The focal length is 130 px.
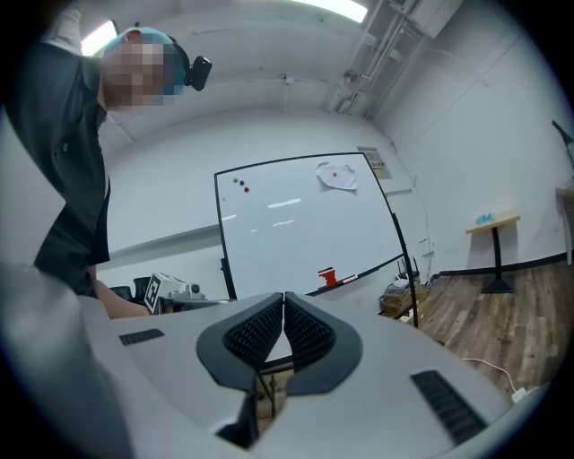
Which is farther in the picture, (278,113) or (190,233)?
(278,113)

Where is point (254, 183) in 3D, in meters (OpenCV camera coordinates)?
(-0.212, -0.279, 0.841)

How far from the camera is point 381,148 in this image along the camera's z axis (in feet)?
5.68

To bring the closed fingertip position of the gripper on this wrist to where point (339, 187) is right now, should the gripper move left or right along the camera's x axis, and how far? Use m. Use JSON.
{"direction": "right", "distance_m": 0.372}

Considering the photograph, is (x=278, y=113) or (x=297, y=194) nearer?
(x=297, y=194)

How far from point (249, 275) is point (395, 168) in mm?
2439

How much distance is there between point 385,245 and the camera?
829mm

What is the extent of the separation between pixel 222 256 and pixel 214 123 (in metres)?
1.69

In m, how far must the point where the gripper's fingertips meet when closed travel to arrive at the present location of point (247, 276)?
0.68

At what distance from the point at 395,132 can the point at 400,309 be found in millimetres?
2608

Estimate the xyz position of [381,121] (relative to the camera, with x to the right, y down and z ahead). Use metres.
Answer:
(1.700, -1.889, 1.771)

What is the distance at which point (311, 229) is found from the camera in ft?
2.65

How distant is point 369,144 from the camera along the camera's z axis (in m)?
1.70

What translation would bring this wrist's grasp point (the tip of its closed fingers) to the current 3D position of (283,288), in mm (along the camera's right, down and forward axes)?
(-11, 291, 606)

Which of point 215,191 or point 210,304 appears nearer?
point 210,304

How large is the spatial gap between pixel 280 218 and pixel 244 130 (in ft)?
4.53

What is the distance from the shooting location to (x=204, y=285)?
1.04 meters

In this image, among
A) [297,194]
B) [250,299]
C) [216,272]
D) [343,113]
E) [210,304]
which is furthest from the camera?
[343,113]

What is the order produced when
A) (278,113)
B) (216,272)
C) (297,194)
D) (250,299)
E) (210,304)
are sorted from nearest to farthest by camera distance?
(250,299), (210,304), (297,194), (216,272), (278,113)

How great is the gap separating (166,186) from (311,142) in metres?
1.75

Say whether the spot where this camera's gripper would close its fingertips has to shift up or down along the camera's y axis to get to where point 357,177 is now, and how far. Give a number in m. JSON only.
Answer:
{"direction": "up", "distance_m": 0.422}

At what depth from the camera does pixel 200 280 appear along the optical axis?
1.05 metres

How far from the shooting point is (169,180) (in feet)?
3.77

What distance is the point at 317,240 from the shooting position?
79.4 centimetres

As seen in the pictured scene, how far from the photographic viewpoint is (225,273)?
0.70 m

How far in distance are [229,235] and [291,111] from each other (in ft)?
6.50

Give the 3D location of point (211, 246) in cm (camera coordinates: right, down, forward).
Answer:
(-69.1, 18.0, 113.5)
